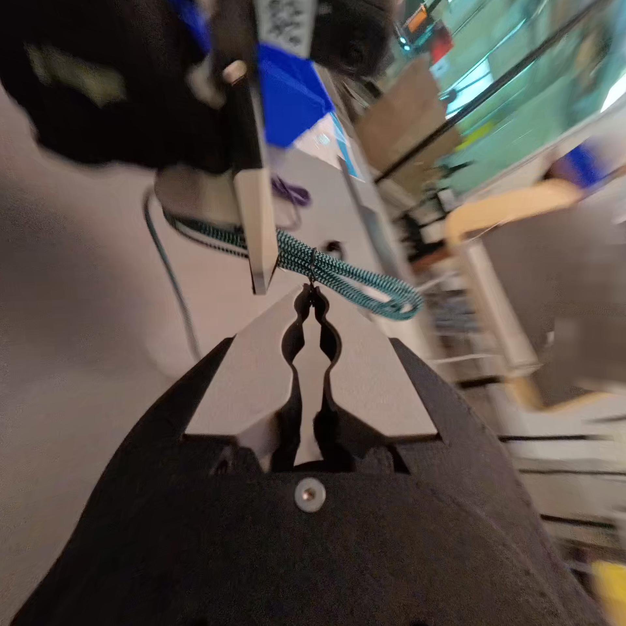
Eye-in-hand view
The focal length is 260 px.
Which is the more faraway one, point 372,4 or point 527,139? Tell me briefly. Point 527,139 is further.
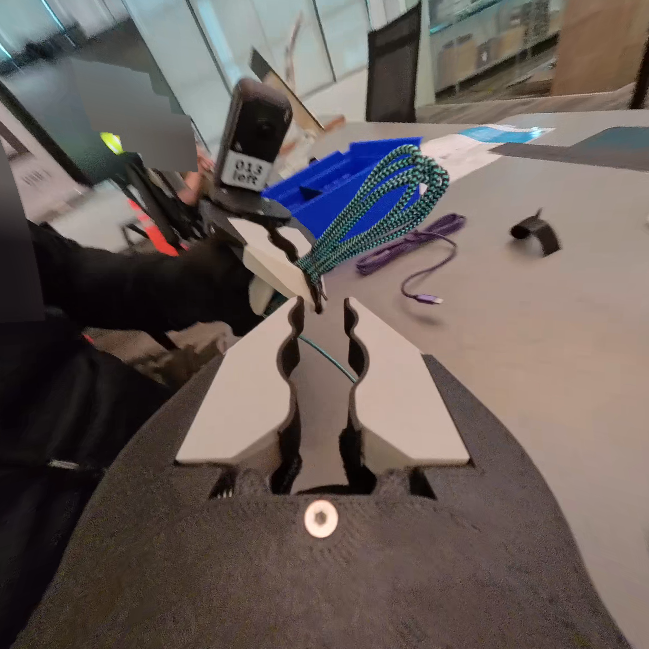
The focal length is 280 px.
Which is the more faraway one, point 89,356 or point 457,30? Tell me briefly. Point 457,30 is further.
